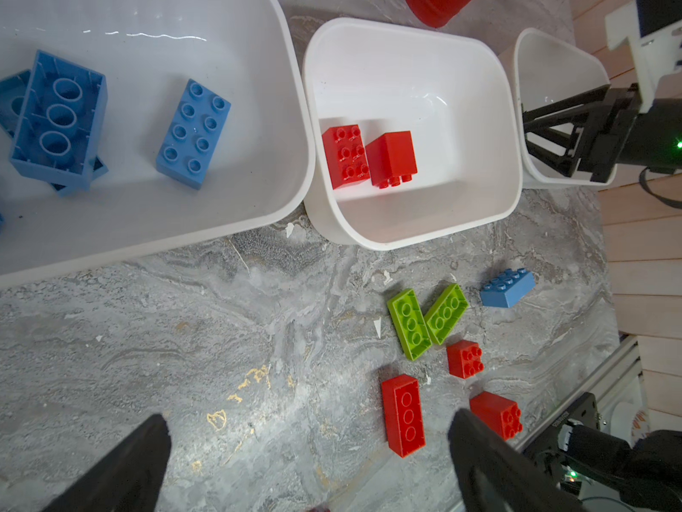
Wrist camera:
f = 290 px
1. If a depth map placed the blue brick @ x=193, y=134 at the distance where the small square red plastic brick @ x=497, y=411 really is, would the mapped distance for the blue brick @ x=193, y=134 be too low or too high?
too high
2. If a scanner bar swept this photo starting at its right side, which would it pass over sooner, the blue brick @ x=193, y=134 or the small square red plastic brick @ x=497, y=411?
the small square red plastic brick
3. If the aim is to nudge the red lego @ x=400, y=390 so it ends up further from the blue brick @ x=193, y=134, should the gripper contact the red lego @ x=400, y=390 on its right or left side from the camera's perspective?
left
